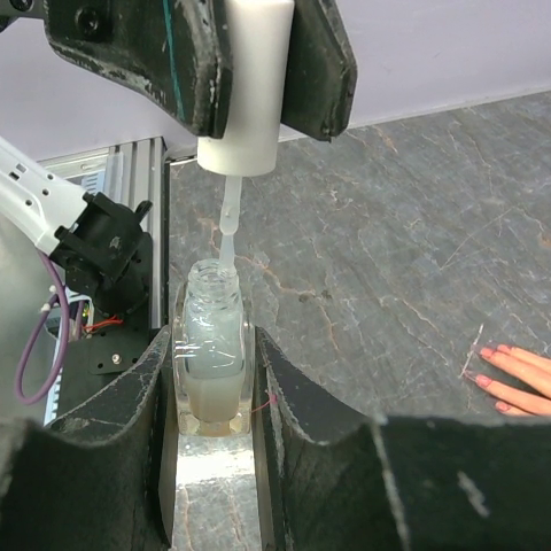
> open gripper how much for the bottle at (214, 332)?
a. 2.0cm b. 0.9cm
a
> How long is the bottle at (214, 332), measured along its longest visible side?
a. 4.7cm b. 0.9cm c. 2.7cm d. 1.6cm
a
